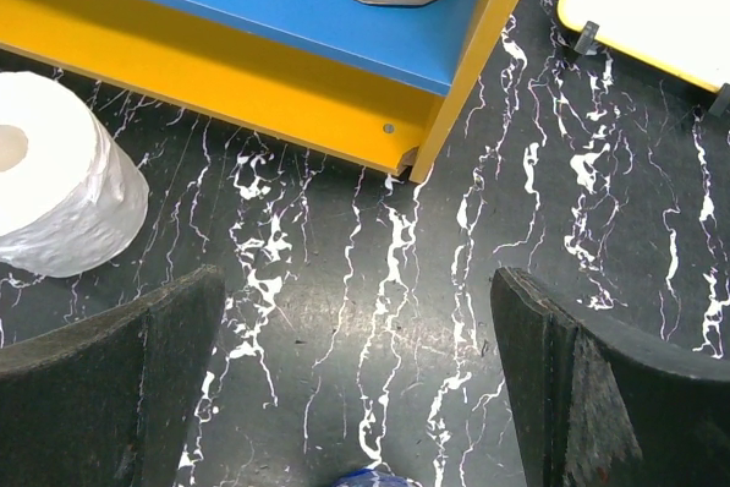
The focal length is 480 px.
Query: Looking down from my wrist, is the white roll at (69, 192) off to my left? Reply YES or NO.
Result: YES
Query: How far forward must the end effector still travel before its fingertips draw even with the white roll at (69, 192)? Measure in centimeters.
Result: That'd be 11.2 centimeters.
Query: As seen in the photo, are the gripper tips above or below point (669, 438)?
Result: The gripper tips appear above point (669, 438) in the photo.
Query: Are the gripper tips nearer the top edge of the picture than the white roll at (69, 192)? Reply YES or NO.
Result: NO.
